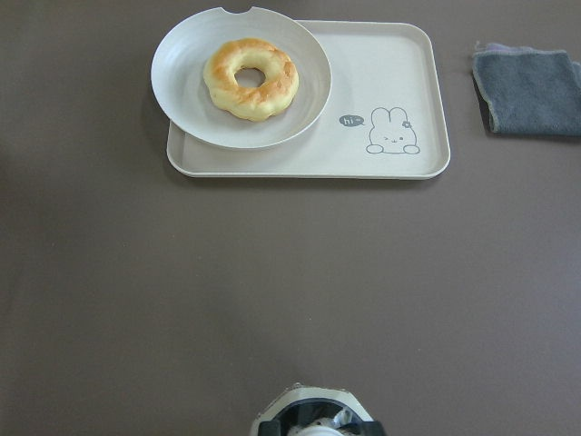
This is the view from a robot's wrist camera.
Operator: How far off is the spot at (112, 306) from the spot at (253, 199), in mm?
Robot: 171 mm.
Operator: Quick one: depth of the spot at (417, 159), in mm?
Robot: 465 mm.
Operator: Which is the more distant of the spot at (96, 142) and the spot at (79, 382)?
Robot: The spot at (96, 142).
